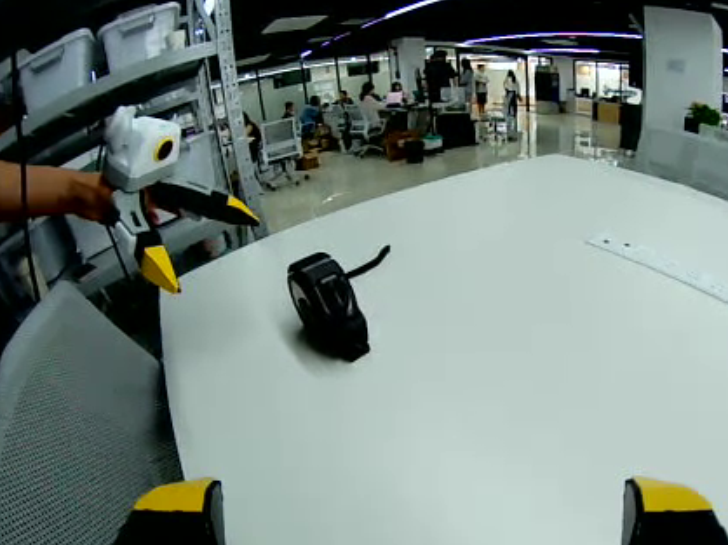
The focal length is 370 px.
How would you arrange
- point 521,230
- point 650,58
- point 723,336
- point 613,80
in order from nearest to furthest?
point 723,336 → point 521,230 → point 650,58 → point 613,80

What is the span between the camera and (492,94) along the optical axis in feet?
18.04

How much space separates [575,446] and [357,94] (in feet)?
21.90

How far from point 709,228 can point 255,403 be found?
2.584 feet

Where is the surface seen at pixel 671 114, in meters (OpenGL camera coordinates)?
(3.953, 2.338, -3.343)

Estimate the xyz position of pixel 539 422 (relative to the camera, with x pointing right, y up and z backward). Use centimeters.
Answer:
(12.7, -11.0, -23.4)

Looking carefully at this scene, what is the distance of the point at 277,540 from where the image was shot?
190 mm

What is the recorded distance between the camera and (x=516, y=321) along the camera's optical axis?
345 millimetres

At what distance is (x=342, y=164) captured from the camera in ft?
16.38

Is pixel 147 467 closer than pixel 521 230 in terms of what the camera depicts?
Yes

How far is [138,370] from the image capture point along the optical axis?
360mm

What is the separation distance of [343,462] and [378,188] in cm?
352.0

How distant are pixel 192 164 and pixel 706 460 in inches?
54.40

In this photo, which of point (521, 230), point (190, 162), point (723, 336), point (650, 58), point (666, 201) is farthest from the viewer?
point (650, 58)

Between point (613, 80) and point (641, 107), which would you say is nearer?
point (641, 107)

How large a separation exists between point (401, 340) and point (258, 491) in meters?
0.19

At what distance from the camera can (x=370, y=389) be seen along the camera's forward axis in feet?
0.99

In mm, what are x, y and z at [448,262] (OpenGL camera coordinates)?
(111, 15, -481)

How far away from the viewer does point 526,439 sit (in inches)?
8.77

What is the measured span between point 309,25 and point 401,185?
357.5 centimetres

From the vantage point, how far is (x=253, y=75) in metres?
5.67

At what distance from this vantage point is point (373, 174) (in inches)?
164.04

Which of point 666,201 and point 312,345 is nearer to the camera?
point 312,345
